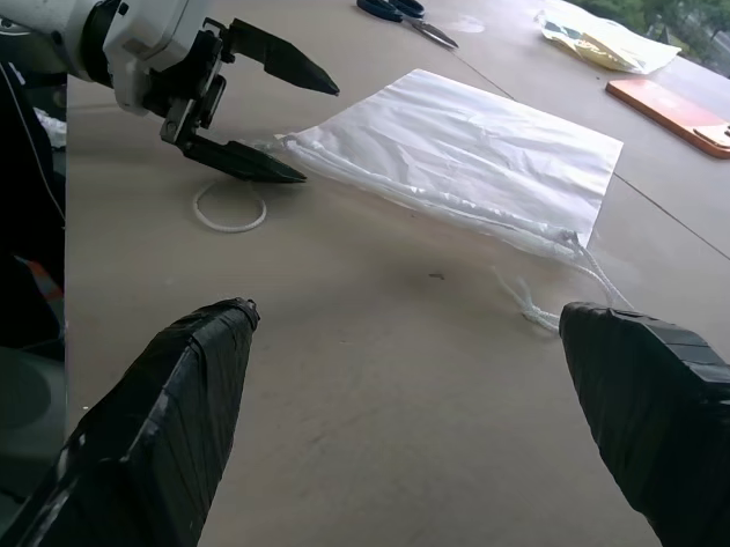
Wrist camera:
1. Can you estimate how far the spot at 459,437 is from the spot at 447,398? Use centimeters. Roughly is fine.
Somewhere around 2 centimeters.
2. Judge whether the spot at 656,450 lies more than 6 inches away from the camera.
Nope.
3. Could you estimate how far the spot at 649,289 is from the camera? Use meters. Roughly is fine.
Its depth is about 0.26 meters.
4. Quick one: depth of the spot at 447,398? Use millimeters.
Around 192 millimeters.
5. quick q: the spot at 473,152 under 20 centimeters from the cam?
Nope.
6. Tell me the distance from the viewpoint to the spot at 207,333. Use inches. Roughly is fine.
About 3 inches from the camera.
